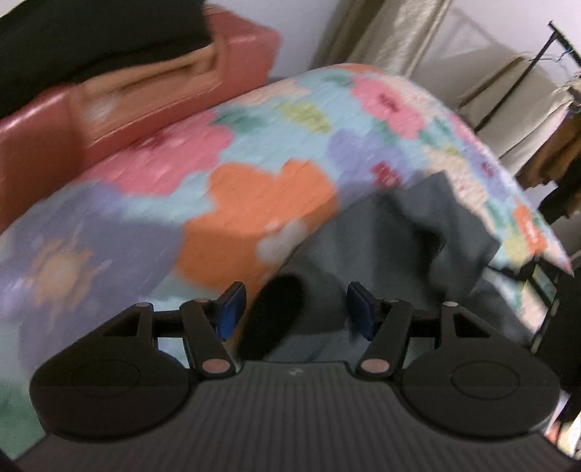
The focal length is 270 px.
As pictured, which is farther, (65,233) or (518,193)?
(518,193)

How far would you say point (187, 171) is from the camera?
8.26 inches

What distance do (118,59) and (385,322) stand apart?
0.868ft

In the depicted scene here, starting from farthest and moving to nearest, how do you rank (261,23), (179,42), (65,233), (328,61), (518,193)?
(328,61)
(261,23)
(518,193)
(179,42)
(65,233)

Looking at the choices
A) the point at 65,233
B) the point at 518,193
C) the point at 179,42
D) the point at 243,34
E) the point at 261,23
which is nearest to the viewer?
the point at 65,233

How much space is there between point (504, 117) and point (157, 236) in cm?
109.3

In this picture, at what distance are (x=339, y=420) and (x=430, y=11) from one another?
1.08 metres

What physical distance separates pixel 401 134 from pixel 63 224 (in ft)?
1.45

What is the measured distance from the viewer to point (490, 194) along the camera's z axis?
0.42m

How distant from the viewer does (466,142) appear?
0.50 m

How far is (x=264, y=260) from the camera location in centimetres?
19.9

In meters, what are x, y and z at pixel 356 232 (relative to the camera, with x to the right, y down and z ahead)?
(0.052, 0.005, 0.225)

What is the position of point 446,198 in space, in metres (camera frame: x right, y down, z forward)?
(0.200, -0.036, 0.316)

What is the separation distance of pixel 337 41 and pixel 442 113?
2.457 feet

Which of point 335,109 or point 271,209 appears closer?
point 271,209

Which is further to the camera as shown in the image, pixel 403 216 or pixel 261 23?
pixel 261 23

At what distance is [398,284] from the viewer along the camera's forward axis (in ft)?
0.71

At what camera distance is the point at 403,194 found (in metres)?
0.27

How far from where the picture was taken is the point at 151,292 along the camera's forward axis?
0.15m

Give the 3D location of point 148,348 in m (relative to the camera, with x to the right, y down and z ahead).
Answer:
(-0.040, 0.034, 0.062)

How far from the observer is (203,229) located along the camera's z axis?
0.622ft

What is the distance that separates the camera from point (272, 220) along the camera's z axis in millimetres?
219

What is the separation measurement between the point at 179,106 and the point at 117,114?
3.22 inches
